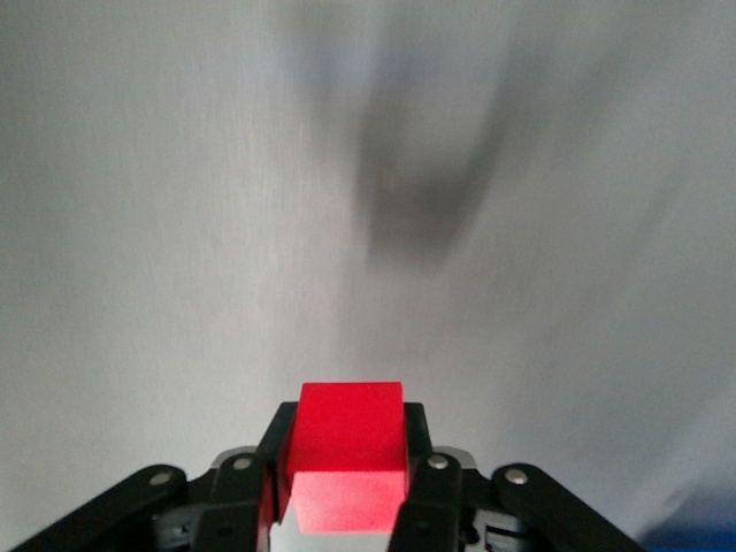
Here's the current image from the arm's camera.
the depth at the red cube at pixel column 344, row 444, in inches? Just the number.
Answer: 5.2
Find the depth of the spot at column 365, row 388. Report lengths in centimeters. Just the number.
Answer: 15.0
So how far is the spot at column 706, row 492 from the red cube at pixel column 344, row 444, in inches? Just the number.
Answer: 13.0
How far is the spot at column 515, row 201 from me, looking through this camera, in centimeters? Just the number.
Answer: 19.5
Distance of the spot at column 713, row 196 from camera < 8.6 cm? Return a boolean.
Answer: false
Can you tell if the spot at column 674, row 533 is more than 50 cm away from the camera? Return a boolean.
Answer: false
